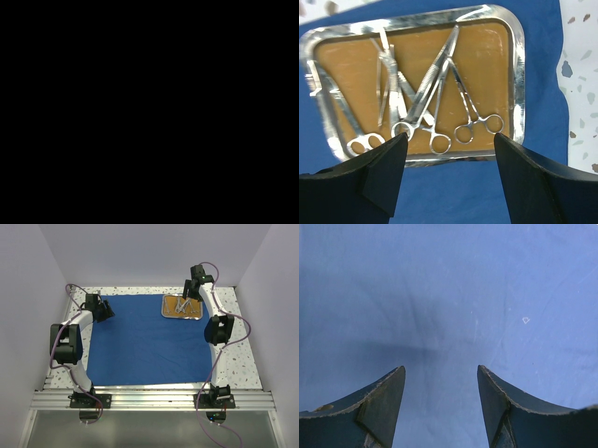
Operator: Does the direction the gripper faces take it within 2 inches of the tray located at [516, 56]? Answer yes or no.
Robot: No
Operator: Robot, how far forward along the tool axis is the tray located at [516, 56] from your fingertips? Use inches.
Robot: 4.0 inches
